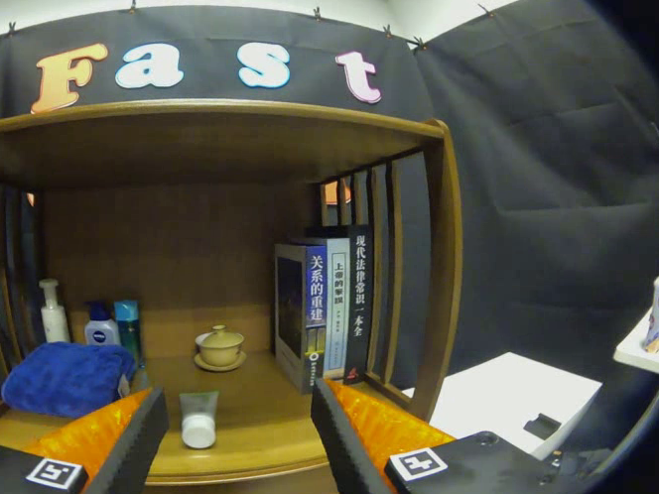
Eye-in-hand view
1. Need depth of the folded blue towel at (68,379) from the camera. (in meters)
0.306 m
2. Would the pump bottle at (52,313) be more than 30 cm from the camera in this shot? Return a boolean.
true
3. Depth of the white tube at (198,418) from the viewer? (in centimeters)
31.9 cm
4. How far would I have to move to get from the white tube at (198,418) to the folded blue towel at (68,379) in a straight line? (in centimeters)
20.4 cm
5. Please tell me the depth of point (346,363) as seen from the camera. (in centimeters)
49.4 cm
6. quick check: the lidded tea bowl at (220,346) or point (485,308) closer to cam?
the lidded tea bowl at (220,346)
